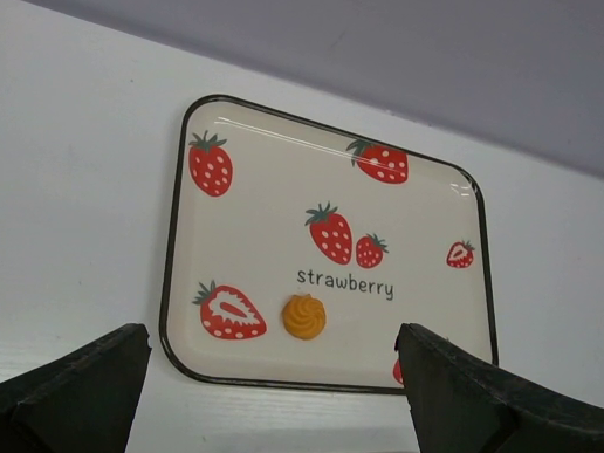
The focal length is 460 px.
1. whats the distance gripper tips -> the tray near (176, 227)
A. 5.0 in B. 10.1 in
B
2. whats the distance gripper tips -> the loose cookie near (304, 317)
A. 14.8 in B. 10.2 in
B
